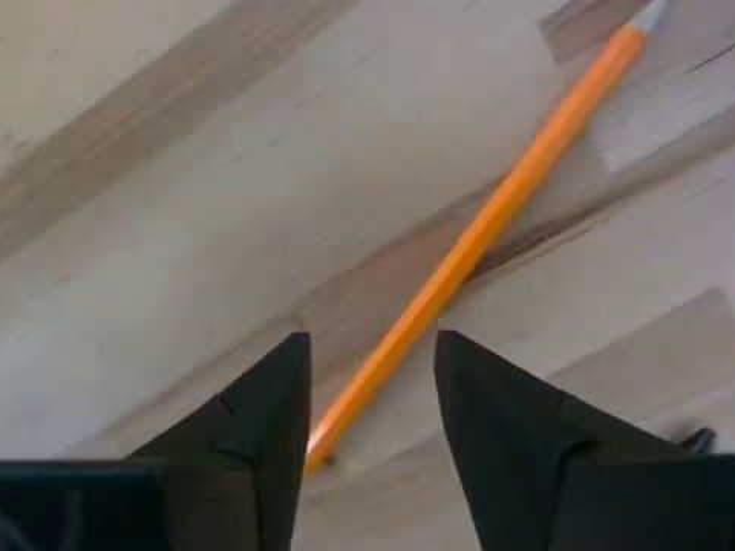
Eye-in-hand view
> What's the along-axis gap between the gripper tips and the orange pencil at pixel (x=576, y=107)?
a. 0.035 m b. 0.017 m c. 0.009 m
a
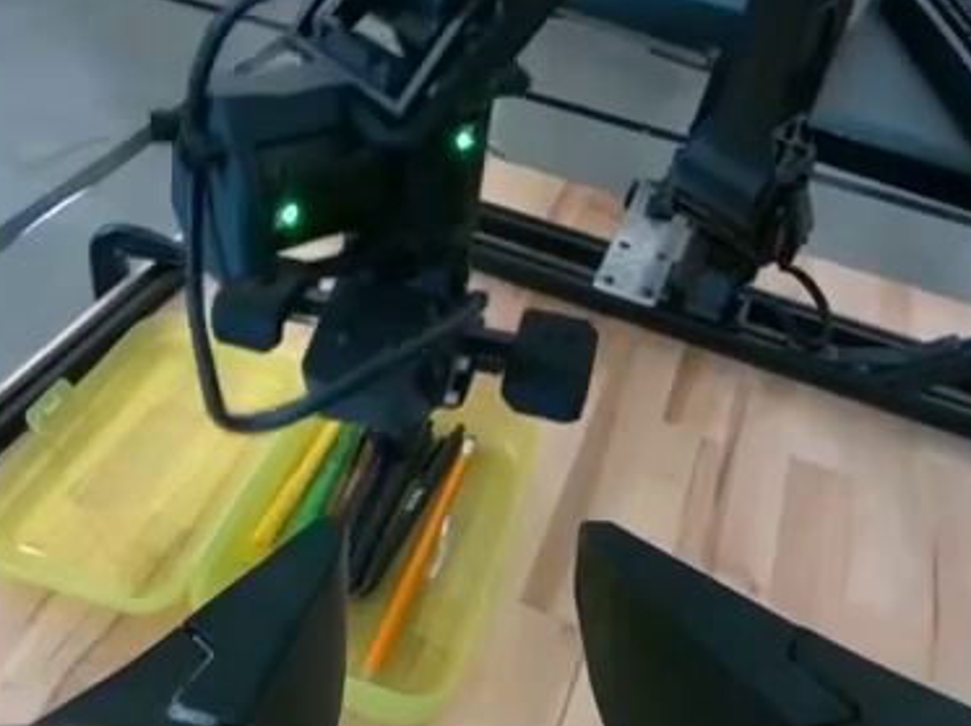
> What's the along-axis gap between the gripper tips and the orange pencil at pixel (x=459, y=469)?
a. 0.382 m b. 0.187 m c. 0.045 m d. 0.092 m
a
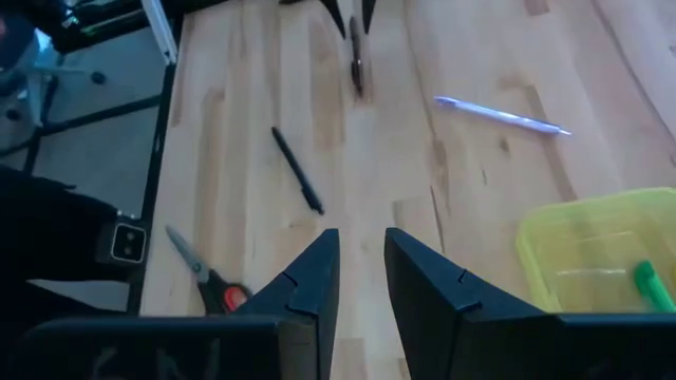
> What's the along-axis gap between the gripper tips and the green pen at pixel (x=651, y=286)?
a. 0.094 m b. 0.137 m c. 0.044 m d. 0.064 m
b
